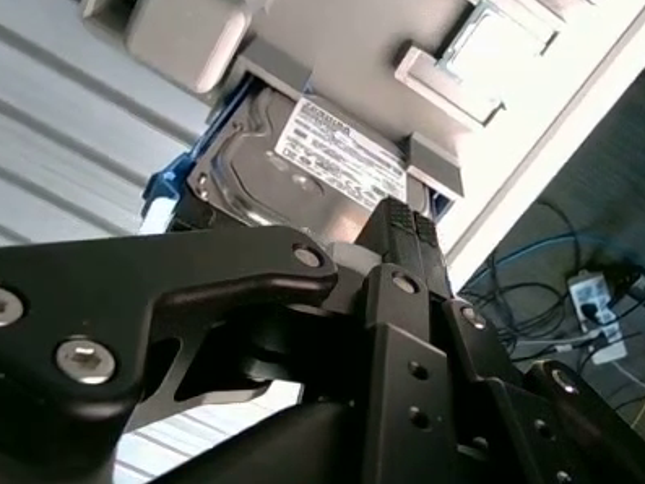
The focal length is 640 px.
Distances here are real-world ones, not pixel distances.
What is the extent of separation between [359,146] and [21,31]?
0.613ft

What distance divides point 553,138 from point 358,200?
0.141m

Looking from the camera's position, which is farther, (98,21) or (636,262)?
(636,262)

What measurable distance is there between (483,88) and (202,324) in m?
0.251

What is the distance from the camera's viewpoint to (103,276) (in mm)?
88

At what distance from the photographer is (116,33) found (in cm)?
30.0

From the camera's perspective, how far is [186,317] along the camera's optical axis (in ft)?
0.312

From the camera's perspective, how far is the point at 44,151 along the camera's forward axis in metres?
0.378

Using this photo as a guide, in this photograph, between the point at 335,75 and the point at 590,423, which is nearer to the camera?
the point at 590,423

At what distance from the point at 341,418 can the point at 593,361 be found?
139.3 cm

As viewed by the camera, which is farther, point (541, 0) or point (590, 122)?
point (590, 122)

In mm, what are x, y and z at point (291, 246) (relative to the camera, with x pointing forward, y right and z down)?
(117, -5, 1)

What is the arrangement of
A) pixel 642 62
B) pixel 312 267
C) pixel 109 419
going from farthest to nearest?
pixel 642 62, pixel 312 267, pixel 109 419

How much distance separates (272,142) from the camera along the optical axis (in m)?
0.257

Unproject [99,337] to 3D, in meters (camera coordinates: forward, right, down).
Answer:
(0.078, -0.026, 0.011)

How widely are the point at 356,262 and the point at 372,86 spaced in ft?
0.701

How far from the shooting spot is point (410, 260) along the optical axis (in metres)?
0.142

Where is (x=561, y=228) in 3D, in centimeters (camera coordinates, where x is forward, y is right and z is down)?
(121.6, 46.1, -2.7)

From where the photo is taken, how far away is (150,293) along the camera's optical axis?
8.9 cm

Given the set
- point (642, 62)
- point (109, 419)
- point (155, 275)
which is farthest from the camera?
point (642, 62)

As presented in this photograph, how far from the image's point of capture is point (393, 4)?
0.311 metres

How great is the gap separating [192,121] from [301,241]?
25.7 centimetres

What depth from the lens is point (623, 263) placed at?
1.233m
